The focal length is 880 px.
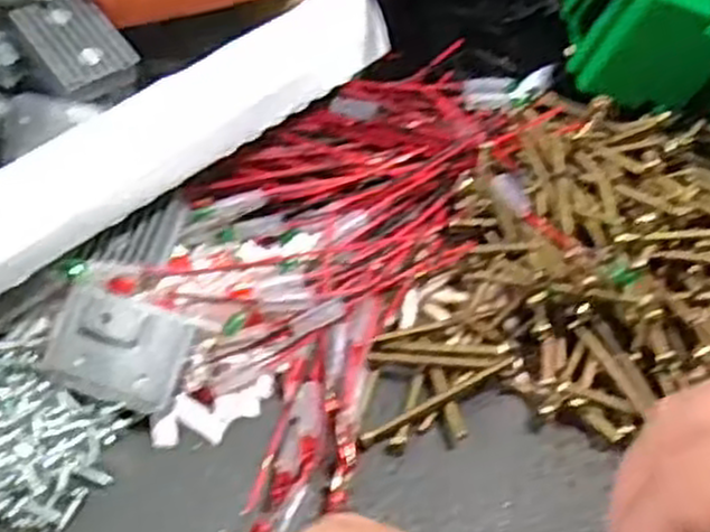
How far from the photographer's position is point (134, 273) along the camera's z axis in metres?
0.298

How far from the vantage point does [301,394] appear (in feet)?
0.970

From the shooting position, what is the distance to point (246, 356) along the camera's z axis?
30.5cm

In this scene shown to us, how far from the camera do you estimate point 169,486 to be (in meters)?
0.281

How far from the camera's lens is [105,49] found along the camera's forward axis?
0.342m

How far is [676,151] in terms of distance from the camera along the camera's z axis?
0.330m

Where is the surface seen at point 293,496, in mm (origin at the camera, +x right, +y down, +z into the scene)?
(-19, 72, 274)

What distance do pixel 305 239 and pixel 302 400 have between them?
0.062m

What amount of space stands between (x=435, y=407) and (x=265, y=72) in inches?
5.81

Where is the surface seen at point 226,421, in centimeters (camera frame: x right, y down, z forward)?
(-4.3, 5.2, 29.4)

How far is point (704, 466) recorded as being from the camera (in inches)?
7.10

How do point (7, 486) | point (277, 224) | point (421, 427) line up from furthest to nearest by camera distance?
point (277, 224)
point (421, 427)
point (7, 486)

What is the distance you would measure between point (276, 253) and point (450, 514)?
109 millimetres

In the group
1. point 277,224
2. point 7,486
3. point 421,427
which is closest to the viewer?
point 7,486

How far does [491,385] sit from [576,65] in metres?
0.133

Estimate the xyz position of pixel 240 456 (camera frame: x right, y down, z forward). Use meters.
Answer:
(-0.038, 0.063, 0.290)

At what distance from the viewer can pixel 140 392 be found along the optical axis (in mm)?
282

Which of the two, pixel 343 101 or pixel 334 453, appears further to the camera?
pixel 343 101

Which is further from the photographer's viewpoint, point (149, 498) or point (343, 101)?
point (343, 101)

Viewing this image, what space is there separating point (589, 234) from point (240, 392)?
0.443 ft

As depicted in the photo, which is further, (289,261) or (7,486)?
(289,261)

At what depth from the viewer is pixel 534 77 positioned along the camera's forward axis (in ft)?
1.236

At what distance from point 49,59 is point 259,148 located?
8.7cm
